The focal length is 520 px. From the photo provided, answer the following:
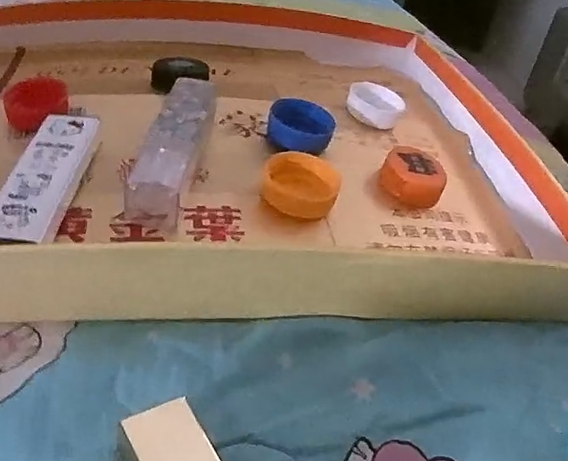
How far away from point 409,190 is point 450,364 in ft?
0.277

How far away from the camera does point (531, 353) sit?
17.9cm

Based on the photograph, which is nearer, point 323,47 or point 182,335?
point 182,335

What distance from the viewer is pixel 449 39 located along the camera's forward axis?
2156 millimetres

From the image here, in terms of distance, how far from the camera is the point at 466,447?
0.143m

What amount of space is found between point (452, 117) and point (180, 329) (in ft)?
0.745

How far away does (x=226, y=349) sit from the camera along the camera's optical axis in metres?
0.150

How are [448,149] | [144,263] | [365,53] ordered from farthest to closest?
[365,53], [448,149], [144,263]

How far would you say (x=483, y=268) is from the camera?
164 millimetres

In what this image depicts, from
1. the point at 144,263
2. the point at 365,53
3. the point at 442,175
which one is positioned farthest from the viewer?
the point at 365,53

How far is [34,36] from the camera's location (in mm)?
286

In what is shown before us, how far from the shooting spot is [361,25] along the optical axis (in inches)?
13.15

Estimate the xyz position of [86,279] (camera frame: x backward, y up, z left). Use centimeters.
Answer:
(-13.3, -1.2, 5.3)

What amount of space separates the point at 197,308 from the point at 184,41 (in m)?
0.222

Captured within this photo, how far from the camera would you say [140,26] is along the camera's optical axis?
11.93 inches

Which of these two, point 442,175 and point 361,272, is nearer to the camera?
point 361,272

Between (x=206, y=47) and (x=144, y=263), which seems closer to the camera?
(x=144, y=263)

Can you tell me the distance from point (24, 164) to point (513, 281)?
182mm

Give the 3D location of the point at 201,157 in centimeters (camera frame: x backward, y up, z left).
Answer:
(-21.4, 3.1, 3.3)

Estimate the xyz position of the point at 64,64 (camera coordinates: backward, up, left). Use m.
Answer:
(-0.275, 0.103, 0.122)

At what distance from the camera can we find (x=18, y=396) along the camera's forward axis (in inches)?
4.75

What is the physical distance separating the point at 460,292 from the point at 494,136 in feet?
0.442
